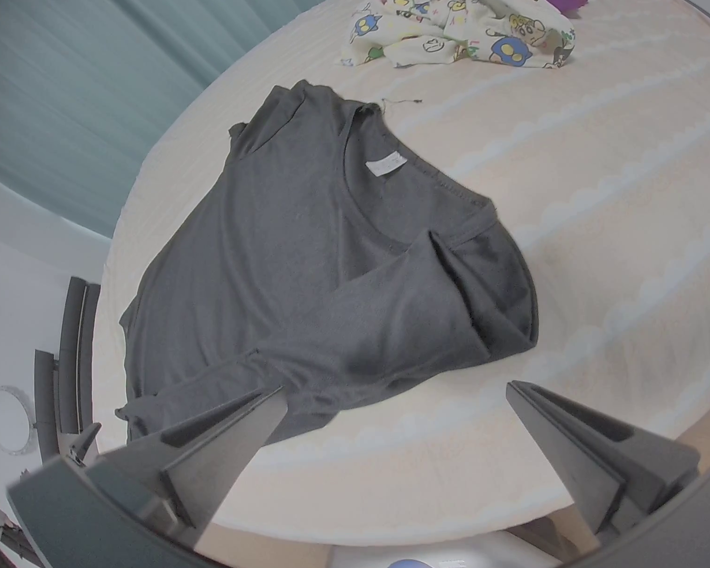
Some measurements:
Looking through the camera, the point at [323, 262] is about 19.8 centimeters away.
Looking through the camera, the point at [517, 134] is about 14.8 centimeters away.
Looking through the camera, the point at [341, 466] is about 15.0 centimeters away.
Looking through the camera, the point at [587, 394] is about 9.3 centimeters away.
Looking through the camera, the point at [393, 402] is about 14.6 centimeters away.
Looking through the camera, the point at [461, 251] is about 14.5 centimeters away.
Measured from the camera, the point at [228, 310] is 24.3 centimeters away.
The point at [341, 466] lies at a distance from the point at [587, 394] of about 16.5 centimeters.
